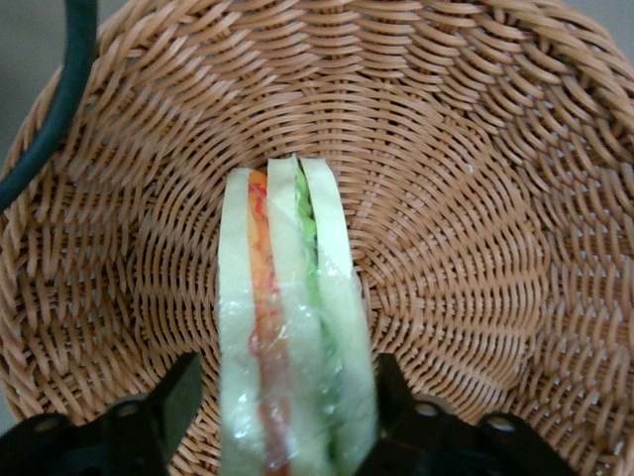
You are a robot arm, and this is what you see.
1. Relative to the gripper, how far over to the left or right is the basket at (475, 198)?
0.088 meters to the right
